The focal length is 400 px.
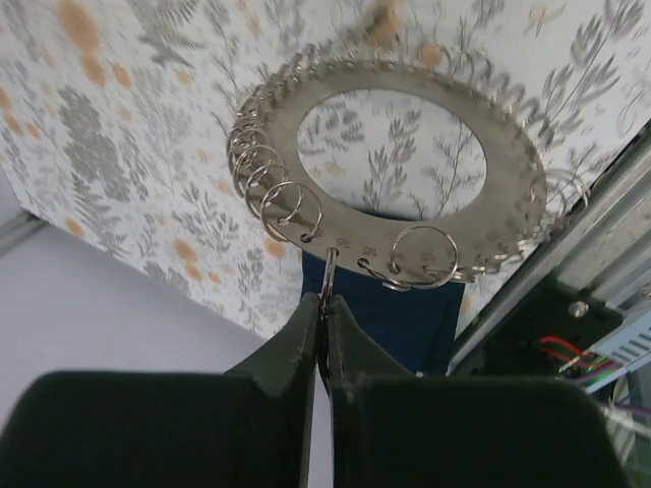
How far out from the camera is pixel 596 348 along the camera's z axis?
359 mm

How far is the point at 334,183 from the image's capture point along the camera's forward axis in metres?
0.367

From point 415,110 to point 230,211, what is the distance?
0.246 m

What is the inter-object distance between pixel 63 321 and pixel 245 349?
0.293 m

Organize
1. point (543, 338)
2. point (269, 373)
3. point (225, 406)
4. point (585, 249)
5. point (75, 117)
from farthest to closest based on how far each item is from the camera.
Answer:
point (75, 117)
point (543, 338)
point (585, 249)
point (269, 373)
point (225, 406)

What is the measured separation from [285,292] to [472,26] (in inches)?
14.04

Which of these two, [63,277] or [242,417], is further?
[63,277]

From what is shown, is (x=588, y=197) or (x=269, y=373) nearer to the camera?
(x=269, y=373)

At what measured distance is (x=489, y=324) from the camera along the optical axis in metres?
0.397

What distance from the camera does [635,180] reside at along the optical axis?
0.862ft

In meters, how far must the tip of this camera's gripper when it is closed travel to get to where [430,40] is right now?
0.206

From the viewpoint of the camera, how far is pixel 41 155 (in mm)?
545

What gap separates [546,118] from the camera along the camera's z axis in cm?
26.1

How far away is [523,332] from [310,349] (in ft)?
1.137

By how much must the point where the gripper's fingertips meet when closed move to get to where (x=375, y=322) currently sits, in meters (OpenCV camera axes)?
(0.054, 0.059, 0.269)

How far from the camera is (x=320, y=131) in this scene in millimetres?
338

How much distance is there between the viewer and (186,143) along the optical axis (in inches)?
16.31

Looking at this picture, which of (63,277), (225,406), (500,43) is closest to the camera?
(225,406)

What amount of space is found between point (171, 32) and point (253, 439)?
38.4 cm

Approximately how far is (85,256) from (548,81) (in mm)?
752

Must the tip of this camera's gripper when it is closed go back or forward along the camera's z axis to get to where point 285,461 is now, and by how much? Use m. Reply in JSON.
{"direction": "back", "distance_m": 0.089}

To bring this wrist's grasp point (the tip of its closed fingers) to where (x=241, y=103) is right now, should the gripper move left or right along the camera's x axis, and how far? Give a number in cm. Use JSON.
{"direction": "left", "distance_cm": 7.4}

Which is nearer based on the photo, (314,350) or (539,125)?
(314,350)

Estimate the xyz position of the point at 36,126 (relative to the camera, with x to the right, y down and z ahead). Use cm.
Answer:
(-37.9, -16.0, 50.8)

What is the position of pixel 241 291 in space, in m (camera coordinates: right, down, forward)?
(-0.120, 0.058, 0.550)

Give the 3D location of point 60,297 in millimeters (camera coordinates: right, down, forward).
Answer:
(-447, 80, 654)

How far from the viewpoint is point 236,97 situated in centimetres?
35.2
